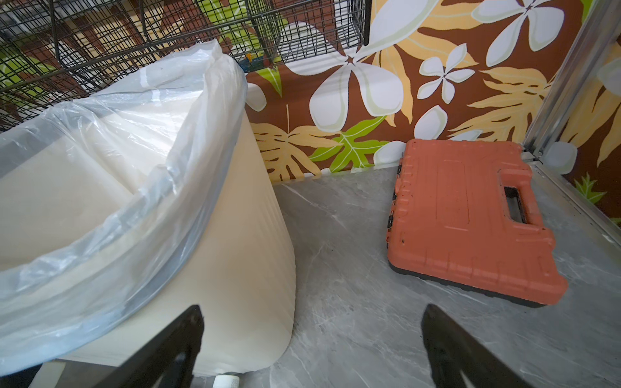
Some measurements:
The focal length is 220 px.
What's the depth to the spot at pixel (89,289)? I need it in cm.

The camera's distance to the spot at pixel (89,289) comes out to 8.7 cm.

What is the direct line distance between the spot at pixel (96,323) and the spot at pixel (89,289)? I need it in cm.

The spot at pixel (96,323) and the spot at pixel (89,289) are 2.3 cm apart.

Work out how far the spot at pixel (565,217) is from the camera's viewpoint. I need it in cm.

The image puts the spot at pixel (565,217) at a depth of 34.2 cm.

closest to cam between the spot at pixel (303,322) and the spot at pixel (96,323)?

Of the spot at pixel (303,322) and the spot at pixel (96,323), nearest the camera position is the spot at pixel (96,323).

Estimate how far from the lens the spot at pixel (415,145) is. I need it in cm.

The estimated depth of the spot at pixel (415,145) from the camera is 43.8 cm.

